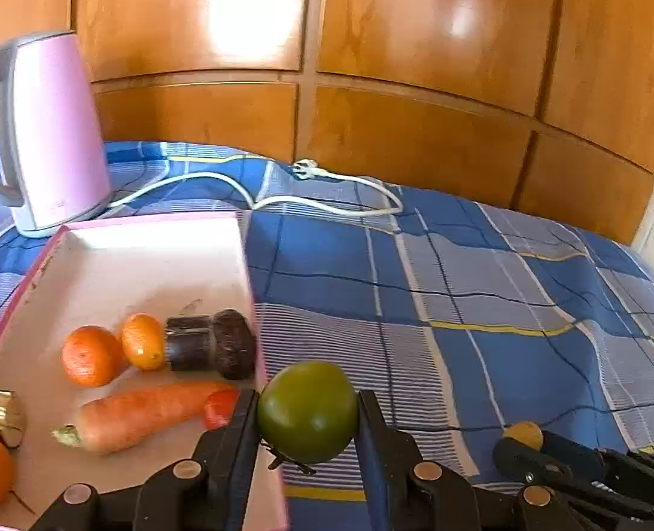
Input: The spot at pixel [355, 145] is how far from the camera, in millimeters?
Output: About 549 millimeters from the camera.
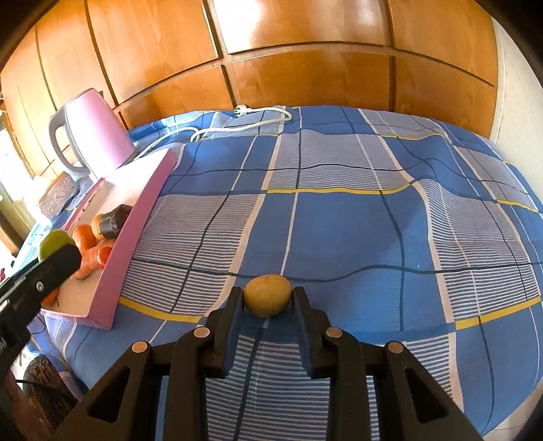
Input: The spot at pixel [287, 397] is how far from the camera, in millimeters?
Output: About 93 millimeters from the camera.
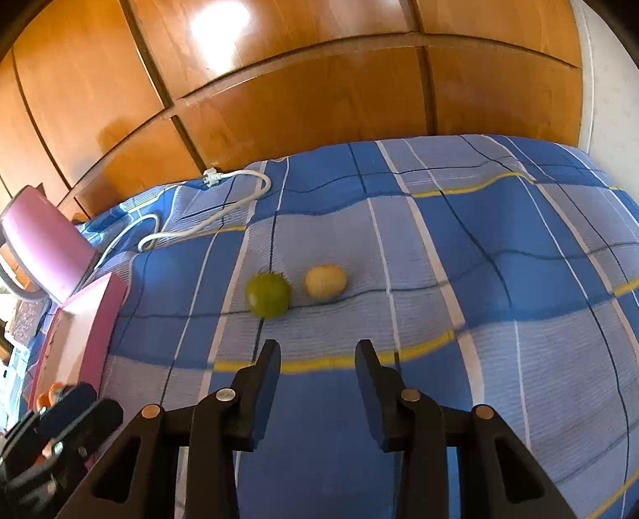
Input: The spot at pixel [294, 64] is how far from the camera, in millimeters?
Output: About 282 millimeters from the camera.
